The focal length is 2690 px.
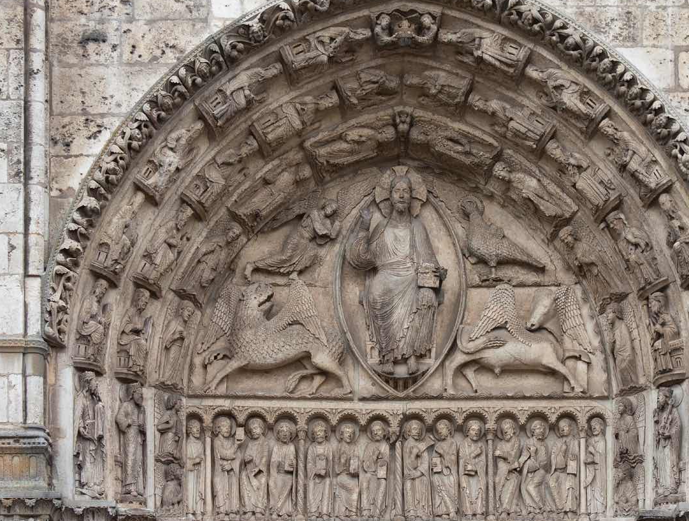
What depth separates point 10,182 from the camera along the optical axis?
16717 mm

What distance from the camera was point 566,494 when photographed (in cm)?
1786

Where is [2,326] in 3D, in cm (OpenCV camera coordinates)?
(-210, 41, 1663)

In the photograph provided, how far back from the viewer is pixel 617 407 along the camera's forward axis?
17.9m

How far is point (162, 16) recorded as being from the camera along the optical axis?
17162 mm

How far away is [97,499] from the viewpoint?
55.7 ft

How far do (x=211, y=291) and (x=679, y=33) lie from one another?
3.56 metres

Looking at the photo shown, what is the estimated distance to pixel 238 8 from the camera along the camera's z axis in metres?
17.2

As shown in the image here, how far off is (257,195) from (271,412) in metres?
1.44

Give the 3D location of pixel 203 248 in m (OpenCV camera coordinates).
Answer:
(-0.93, -0.08, 17.76)

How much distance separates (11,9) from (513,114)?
335 cm

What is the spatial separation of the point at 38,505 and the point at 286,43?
3.37m

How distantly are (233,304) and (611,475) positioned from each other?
276cm

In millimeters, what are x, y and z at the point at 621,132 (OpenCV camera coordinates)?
(1776, -825, 17244)

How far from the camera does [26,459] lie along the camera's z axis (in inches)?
648

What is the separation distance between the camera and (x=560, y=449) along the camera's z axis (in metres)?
17.9

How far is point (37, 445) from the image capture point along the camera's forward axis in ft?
53.9

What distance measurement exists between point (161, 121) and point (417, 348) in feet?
7.71
